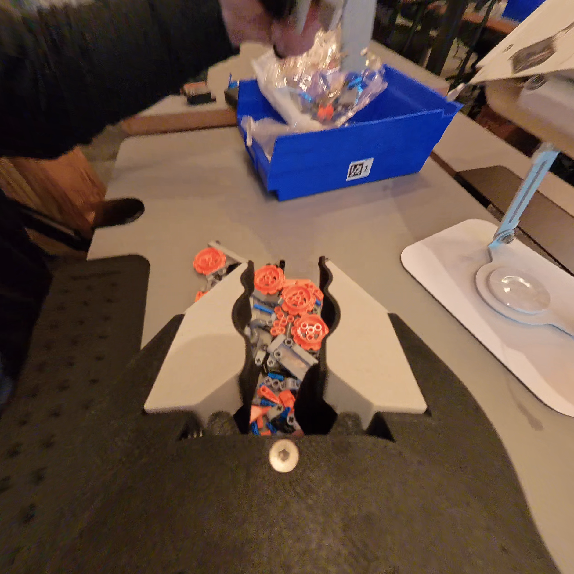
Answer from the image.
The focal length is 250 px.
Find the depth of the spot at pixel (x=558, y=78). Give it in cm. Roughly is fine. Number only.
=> 18
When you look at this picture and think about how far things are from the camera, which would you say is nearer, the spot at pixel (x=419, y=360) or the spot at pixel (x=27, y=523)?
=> spot at pixel (x=419, y=360)
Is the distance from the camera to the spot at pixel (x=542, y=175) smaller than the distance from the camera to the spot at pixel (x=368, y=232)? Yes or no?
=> yes
